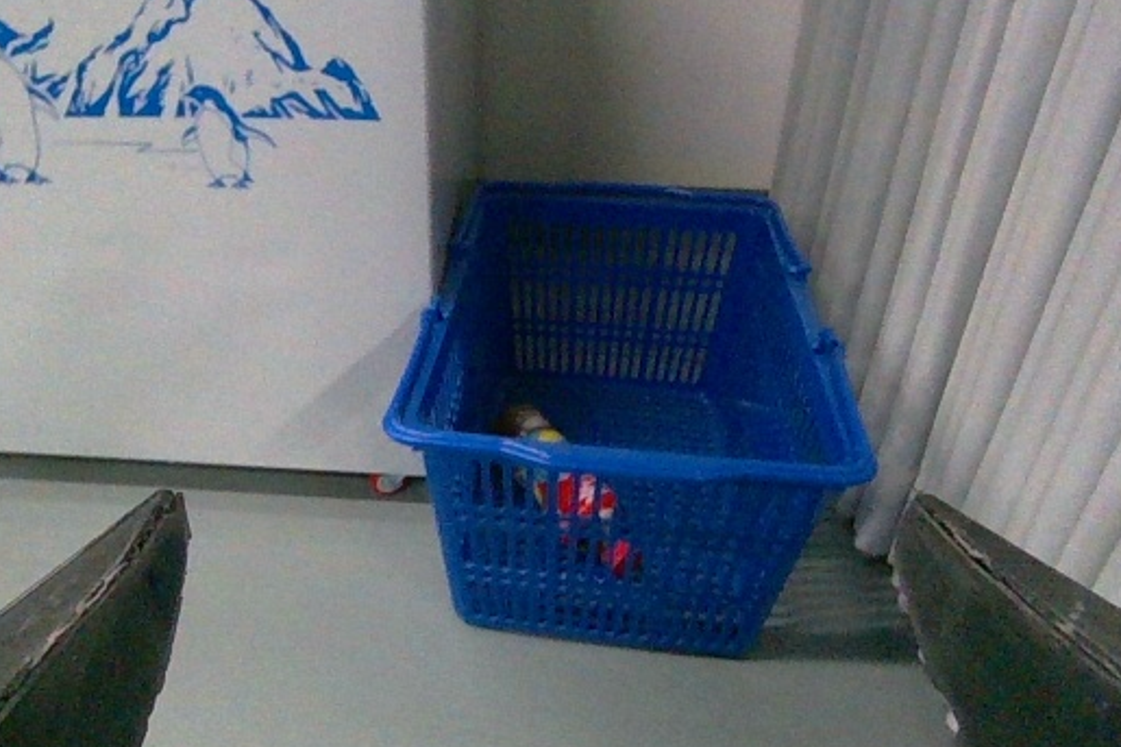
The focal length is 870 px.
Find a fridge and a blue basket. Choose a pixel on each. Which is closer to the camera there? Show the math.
Fridge: pixel (122, 64), depth ~ 66.9 cm
Blue basket: pixel (645, 314), depth ~ 99.0 cm
Comparison: 66.9 < 99.0
Answer: fridge
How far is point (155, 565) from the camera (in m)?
0.09
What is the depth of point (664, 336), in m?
1.00
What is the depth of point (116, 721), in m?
0.09
